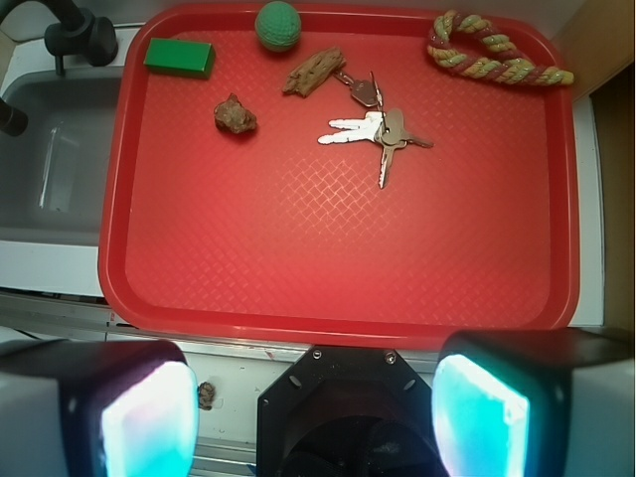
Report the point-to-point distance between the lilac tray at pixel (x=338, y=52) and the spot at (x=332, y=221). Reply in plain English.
No lilac tray in view, so I can't say.

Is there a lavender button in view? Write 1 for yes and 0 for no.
0

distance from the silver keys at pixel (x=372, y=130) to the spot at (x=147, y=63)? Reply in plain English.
Measured point to point, the silver keys at pixel (x=372, y=130) and the spot at (x=147, y=63) are 21.6 cm apart.

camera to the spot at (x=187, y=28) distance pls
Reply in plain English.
From where the picture was taken, the spot at (x=187, y=28) is about 30.6 cm away.

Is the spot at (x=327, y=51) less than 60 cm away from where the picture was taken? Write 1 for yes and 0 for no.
1

